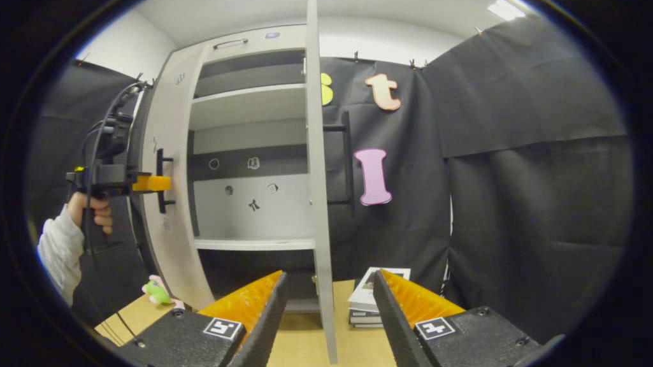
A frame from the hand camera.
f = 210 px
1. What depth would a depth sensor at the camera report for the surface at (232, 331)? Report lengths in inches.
~2.3 inches
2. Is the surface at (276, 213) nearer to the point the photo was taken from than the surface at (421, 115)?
yes
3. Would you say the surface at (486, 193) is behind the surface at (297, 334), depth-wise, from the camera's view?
yes
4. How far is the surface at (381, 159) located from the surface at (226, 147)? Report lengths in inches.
~28.3 inches
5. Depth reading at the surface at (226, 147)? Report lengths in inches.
~28.4 inches
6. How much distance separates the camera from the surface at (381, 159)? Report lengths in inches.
~39.2 inches
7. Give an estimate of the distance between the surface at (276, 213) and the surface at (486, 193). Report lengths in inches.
~37.6 inches
